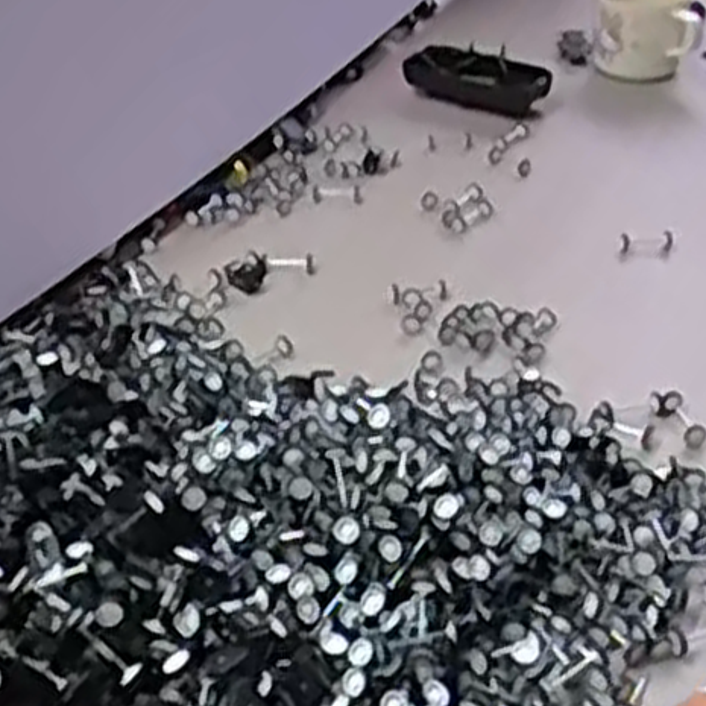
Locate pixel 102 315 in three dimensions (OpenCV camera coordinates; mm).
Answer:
(-129, -20, 631)

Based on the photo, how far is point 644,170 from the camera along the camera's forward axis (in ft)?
2.50

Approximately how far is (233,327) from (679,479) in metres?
0.25

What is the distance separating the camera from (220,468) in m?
0.49

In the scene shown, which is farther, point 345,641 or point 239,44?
point 239,44

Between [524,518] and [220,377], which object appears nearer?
[524,518]

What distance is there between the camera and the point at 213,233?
724 millimetres

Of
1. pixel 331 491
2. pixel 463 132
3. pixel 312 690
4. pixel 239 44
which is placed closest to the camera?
pixel 312 690

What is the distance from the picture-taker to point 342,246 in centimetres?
70.2

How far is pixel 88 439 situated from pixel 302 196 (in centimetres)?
26.6

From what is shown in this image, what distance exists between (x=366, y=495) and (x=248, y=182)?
35.3 centimetres

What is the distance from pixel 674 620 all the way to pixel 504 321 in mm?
207

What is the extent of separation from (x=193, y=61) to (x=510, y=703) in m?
0.95

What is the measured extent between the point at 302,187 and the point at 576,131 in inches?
7.51

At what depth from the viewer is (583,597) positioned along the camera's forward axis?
46.6 centimetres

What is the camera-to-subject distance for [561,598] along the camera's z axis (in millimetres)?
471

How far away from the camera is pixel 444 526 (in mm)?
458

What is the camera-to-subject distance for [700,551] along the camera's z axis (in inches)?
19.27

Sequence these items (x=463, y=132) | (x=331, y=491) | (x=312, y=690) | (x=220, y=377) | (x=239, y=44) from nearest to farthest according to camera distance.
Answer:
(x=312, y=690) < (x=331, y=491) < (x=220, y=377) < (x=463, y=132) < (x=239, y=44)

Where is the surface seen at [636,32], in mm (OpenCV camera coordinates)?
(211, -238, 870)

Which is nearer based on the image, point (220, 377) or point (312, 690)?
point (312, 690)

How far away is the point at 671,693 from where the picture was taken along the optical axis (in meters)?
0.45

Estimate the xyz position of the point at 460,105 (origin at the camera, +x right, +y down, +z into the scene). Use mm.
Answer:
(77, -177, 849)
